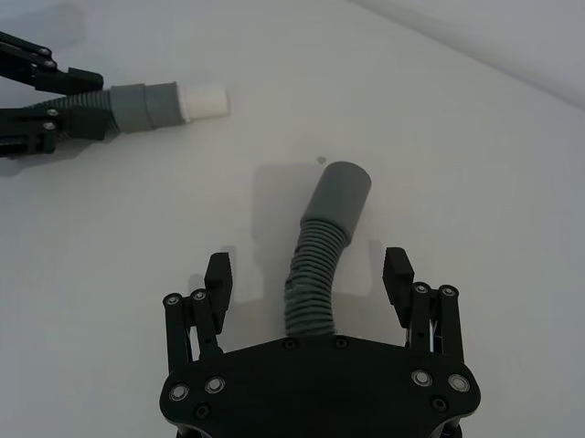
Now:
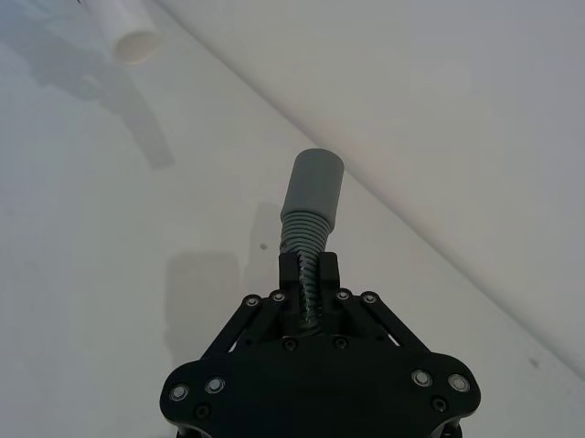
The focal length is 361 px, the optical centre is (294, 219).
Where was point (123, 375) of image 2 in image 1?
hidden
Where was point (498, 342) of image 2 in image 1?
out of view
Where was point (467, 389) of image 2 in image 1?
on the gripper
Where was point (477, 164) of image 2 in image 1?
out of view
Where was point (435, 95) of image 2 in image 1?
out of view
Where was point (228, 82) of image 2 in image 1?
out of view
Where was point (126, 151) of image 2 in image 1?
hidden
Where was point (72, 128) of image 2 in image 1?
hidden
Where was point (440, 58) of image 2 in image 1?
out of view
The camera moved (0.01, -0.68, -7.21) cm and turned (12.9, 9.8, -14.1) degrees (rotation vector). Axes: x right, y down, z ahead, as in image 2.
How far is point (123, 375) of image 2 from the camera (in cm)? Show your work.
Match in image 1: hidden, so can't triangulate
Estimated depth ≈ 21.5 cm
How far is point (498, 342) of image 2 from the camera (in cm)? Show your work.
Match in image 1: out of view, so can't triangulate
Estimated depth ≈ 32.6 cm
